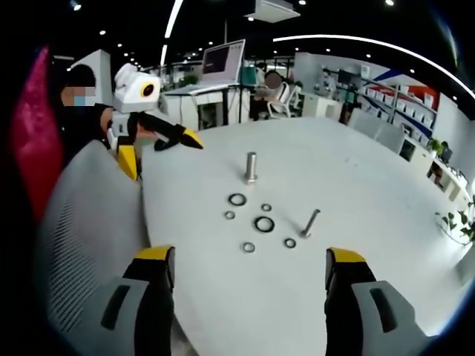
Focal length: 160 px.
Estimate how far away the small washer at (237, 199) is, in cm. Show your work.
Physical span ≈ 3.4 cm
Opposite edges: (228, 199), (246, 199)
Apparent span = 246 - 228 = 18 px
Distance = focal length * physical span / apparent span = 160 * 3.4 / 18 = 30.2 cm
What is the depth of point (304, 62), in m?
3.028
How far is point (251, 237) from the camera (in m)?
0.227
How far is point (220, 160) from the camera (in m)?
0.403
